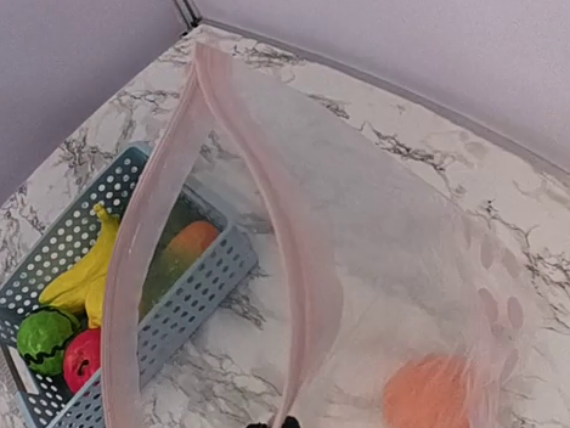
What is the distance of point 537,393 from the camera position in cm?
29.0

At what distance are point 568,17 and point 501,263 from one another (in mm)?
234

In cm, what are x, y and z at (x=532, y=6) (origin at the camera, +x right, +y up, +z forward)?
(22.5, 18.6, 30.1)

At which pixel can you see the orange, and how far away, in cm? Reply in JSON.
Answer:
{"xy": [433, 405], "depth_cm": 31.0}

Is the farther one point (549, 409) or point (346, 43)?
point (346, 43)

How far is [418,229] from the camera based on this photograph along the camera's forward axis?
0.404 m

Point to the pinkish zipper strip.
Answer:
[140,269]

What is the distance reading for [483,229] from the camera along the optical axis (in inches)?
15.17

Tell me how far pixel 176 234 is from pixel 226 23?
51.4cm

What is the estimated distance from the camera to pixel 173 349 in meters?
0.397

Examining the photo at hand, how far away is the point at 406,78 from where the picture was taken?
515mm

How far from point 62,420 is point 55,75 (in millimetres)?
638

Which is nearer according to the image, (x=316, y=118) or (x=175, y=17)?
(x=316, y=118)

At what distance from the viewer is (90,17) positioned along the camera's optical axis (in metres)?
0.686

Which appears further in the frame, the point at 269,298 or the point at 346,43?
the point at 346,43

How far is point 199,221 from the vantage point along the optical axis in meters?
0.437

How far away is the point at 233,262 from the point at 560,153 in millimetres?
372

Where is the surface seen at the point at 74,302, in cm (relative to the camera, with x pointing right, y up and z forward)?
(-24.6, -10.3, 44.2)

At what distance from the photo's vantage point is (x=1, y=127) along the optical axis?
658 millimetres
